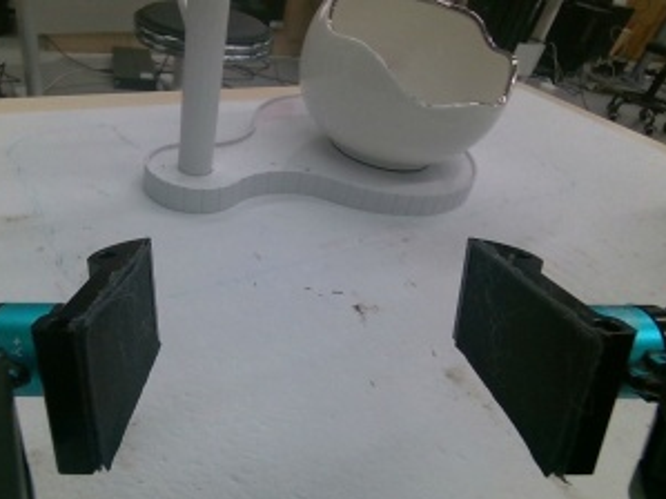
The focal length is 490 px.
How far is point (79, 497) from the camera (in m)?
0.14
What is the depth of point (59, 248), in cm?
23.0
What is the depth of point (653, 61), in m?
3.21
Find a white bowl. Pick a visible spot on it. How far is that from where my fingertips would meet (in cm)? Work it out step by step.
Where the fingertips would meet: pixel (306, 299), depth: about 11.4 cm
White bowl: pixel (424, 119), depth: about 27.4 cm
Ahead = object depth - fingertip depth = 27.4 - 11.4 = 16.0 cm
Right of the fingertips: about 8.1 cm
Down from the fingertips: about -9.2 cm
Total distance = sqrt(ahead^2 + right^2 + down^2) = sqrt(16.0^2 + 8.1^2 + (-9.2)^2) = 20.2 cm
